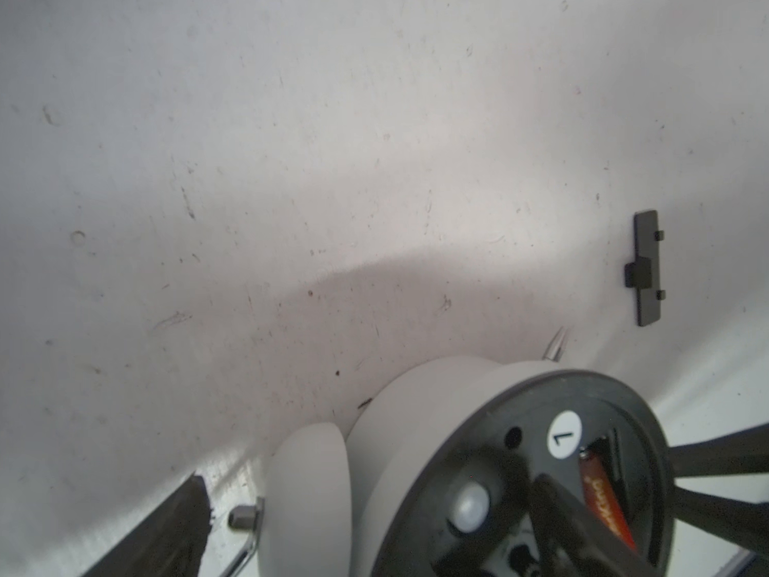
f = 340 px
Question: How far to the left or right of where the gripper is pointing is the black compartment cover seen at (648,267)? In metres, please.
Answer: 0.166 m to the right or so.

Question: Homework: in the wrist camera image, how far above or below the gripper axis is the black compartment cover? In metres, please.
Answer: 0.011 m up in the wrist view.

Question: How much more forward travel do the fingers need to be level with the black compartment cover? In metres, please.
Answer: Close to 0.105 m.

